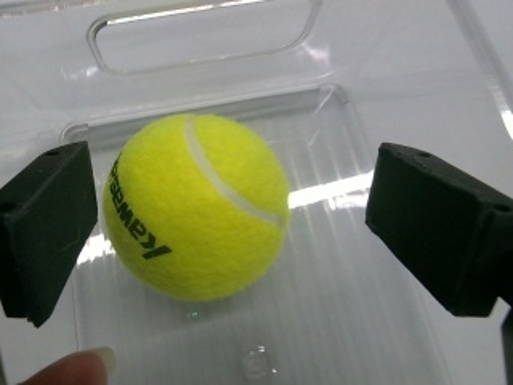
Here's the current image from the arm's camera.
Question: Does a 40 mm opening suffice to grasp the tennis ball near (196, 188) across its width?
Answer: no

